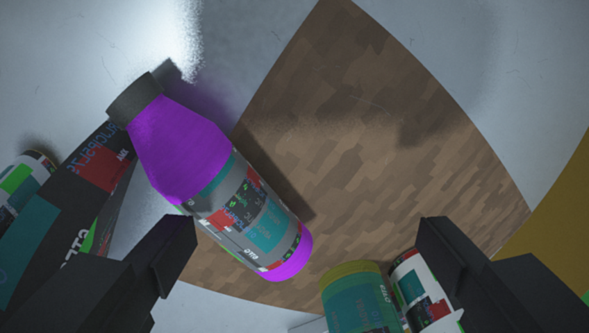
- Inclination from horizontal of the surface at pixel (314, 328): 90°
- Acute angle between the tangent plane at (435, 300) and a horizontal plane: 90°
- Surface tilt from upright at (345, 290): 0°
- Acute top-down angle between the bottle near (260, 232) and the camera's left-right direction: 58°
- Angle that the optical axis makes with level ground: 57°
